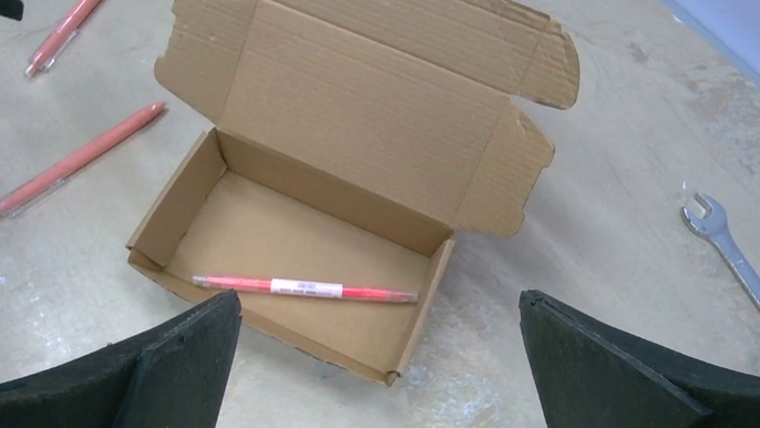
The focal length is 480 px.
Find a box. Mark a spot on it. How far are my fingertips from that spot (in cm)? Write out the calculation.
Where the fingertips would meet: pixel (379, 318), depth ≈ 14.6 cm
Box: pixel (352, 73), depth ≈ 30.2 cm
Forward = object depth − fingertip depth = 30.2 − 14.6 = 15.6 cm
Right of the fingertips ≈ -1.9 cm
Down from the fingertips ≈ -11.5 cm
Total distance = √(forward² + right² + down²) = √(15.6² + (-1.9)² + (-11.5)²) = 19.5 cm
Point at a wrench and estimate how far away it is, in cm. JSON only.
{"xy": [708, 225], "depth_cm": 38.0}
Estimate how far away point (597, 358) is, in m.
0.095
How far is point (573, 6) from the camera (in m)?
0.466
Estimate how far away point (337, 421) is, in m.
0.308
